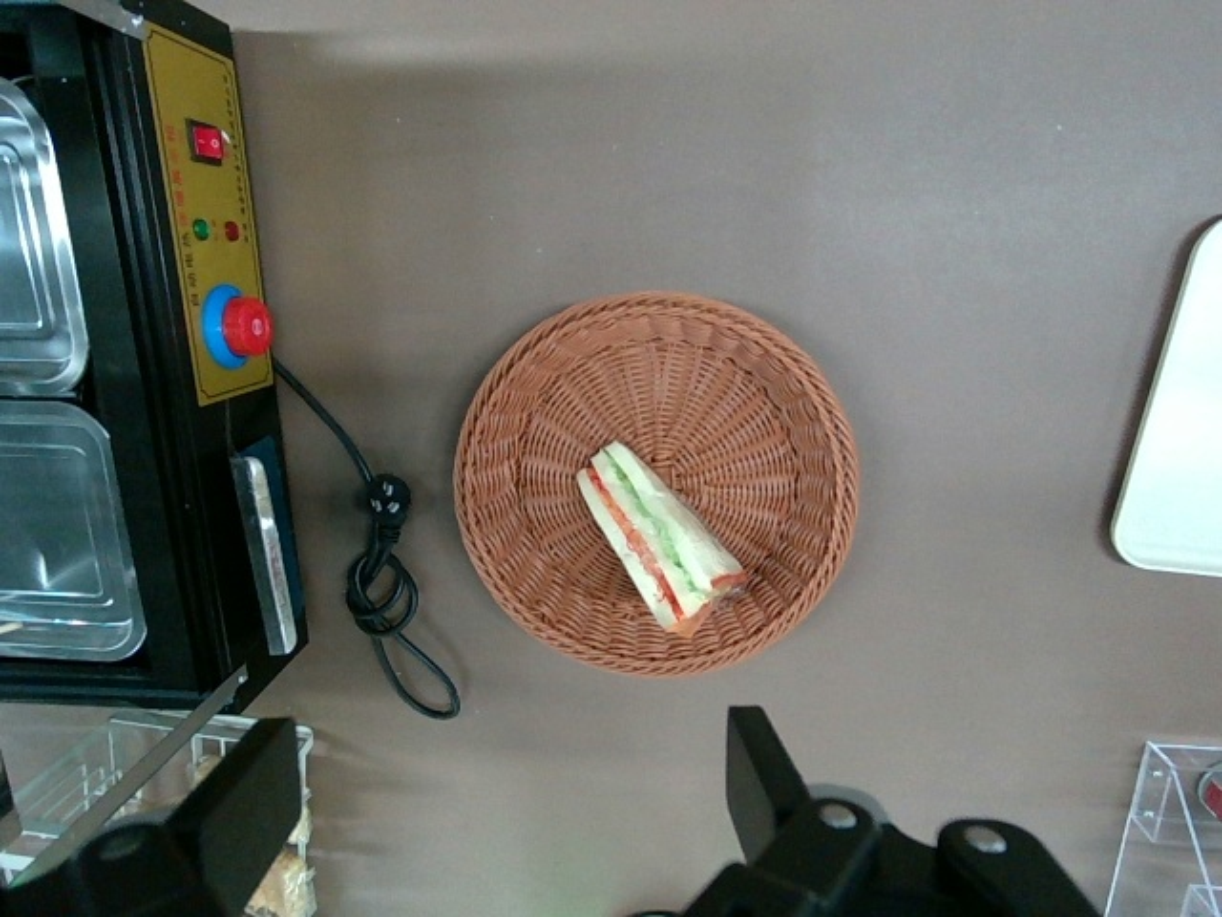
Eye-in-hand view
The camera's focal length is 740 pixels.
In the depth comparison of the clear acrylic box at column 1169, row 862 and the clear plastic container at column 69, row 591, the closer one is the clear plastic container.
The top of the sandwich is 13.0cm above the table.
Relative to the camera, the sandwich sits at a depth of 49.0cm.
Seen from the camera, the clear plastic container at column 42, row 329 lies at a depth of 46.8cm.
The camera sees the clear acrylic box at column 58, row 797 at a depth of 64.8cm.
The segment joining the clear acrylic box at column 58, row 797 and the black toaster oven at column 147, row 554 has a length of 32.7cm.
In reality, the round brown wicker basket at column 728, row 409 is 29.0cm wide.
